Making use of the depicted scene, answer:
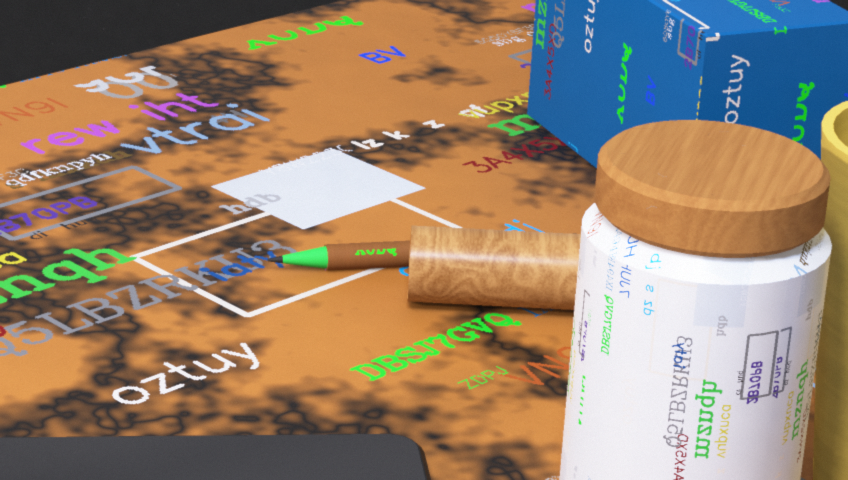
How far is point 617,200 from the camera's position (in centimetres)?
56.8

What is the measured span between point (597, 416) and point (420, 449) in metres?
0.077

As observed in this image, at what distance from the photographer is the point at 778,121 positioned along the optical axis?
811 mm

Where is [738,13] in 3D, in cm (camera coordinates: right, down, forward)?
(10.9, -7.8, 80.8)

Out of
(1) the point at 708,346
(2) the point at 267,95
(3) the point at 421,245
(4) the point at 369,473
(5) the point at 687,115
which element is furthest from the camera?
(2) the point at 267,95

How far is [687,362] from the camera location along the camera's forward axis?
0.568m

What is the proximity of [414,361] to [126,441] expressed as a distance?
0.358ft

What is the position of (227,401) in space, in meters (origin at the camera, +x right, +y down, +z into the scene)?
(-0.058, 0.047, 0.685)

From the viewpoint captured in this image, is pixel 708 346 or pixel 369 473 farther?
pixel 369 473

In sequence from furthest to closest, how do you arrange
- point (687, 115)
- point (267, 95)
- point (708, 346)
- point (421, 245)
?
point (267, 95) → point (687, 115) → point (421, 245) → point (708, 346)

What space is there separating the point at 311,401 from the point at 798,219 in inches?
7.25

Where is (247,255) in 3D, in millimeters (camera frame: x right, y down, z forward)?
(-59, 5, 782)

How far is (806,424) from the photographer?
59.7 cm

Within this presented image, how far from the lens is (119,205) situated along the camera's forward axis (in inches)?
32.08

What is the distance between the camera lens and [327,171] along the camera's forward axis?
33.63 inches

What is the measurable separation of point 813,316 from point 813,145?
0.252 m

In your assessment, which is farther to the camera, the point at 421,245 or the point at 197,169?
the point at 197,169

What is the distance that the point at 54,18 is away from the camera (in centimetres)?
328.0

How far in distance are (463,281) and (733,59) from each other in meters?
0.130

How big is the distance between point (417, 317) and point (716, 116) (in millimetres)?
134

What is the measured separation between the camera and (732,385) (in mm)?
570

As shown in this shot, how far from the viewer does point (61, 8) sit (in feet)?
10.898

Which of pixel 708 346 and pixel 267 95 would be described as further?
pixel 267 95
